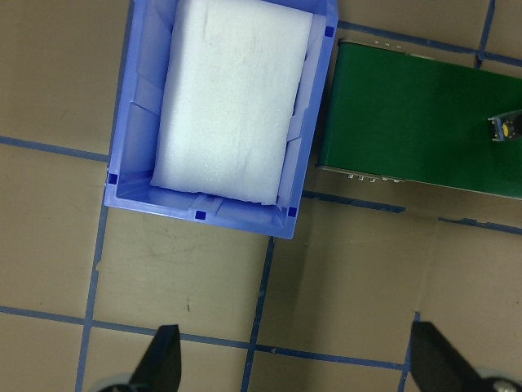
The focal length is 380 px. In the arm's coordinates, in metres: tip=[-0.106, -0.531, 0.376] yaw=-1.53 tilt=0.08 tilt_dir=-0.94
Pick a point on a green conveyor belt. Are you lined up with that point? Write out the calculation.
Green conveyor belt: pixel (409, 116)
Going straight down, the gripper lands at: (261, 236)
Error right in the picture ≈ 0.189 m
Error up in the picture ≈ 0.132 m
Picture right, in the arm's axes = (cos(yaw), sin(yaw)) = (cos(-1.53), sin(-1.53)) = (0.041, -0.999)
Picture up, in the arm's axes = (-sin(yaw), cos(yaw)) = (0.999, 0.041)
Move = error right · picture right + error up · picture up = 0.189 · (0.041, -0.999) + 0.132 · (0.999, 0.041) = (0.140, -0.183) m
Goal = tip + move = (-0.106, -0.531) + (0.140, -0.183) = (0.034, -0.714) m
Distance to move = √(0.140² + (-0.183)²) = 0.230 m
Lined up (within 0.02 m)? 0.230 ≥ 0.02, so no
